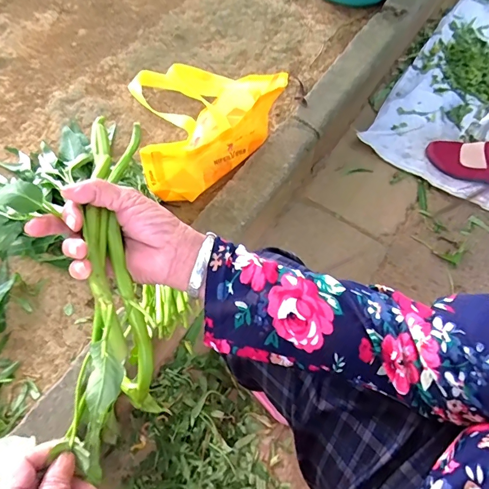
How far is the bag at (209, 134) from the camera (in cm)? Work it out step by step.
Endpoints: (128, 84), (287, 83)
Physical size ≈ 29.0 cm
Size in the image = √((287 − 128)² + (84 − 83)²) = 159 px
Focal length ≈ 400 px
Distance from the camera = focal length × physical size ÷ size in the image = 400 × 29.0 ÷ 159 = 73.0 cm
